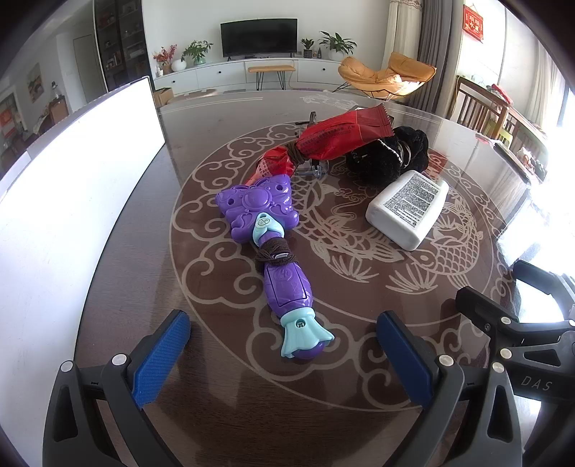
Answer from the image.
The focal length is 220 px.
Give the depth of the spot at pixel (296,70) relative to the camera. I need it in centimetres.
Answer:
191.9 cm
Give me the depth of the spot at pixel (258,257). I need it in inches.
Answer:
4.5 in
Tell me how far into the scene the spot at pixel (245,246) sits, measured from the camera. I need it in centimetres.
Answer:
14.2 cm
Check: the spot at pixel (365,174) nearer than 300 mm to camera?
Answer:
yes
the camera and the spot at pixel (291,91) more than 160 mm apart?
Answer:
yes
